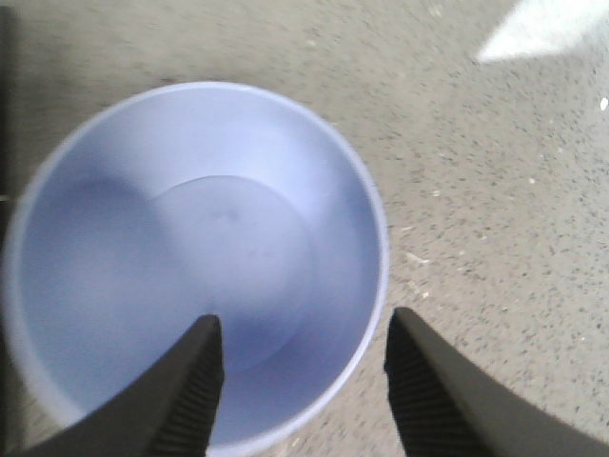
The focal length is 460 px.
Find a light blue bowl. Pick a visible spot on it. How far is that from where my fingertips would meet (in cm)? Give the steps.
Where the fingertips would meet: pixel (311, 345), depth ≈ 11.7 cm
Light blue bowl: pixel (202, 197), depth ≈ 25.9 cm
Forward = object depth - fingertip depth = 25.9 - 11.7 = 14.2 cm
Right of the fingertips ≈ -6.0 cm
Down from the fingertips ≈ -4.4 cm
Total distance = sqrt(forward^2 + right^2 + down^2) = sqrt(14.2^2 + (-6.0)^2 + (-4.4)^2) = 16.0 cm
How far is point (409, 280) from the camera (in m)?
0.269
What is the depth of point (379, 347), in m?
0.257
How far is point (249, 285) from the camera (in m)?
0.250
